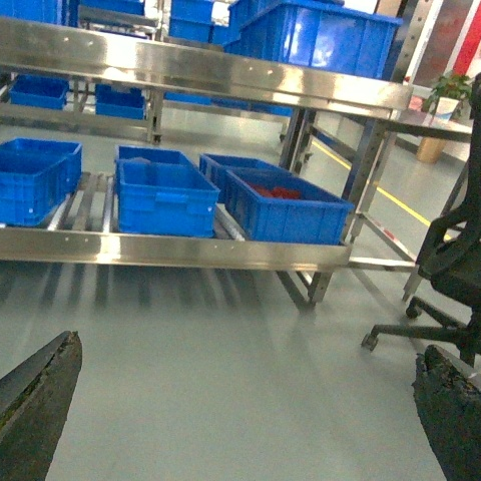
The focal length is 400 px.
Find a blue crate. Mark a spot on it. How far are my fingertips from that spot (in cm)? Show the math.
Where the fingertips would meet: at (236, 339), depth ~ 10.1 cm
Blue crate: at (166, 199), depth ~ 130.5 cm
Ahead = object depth - fingertip depth = 130.5 - 10.1 = 120.4 cm
Right of the fingertips ~ -11.9 cm
Down from the fingertips ~ -18.1 cm
Distance = sqrt(ahead**2 + right**2 + down**2) = sqrt(120.4**2 + (-11.9)**2 + (-18.1)**2) = 122.3 cm
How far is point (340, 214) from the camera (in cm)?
141.0
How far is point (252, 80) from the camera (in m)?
1.09
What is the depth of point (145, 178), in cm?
167.4
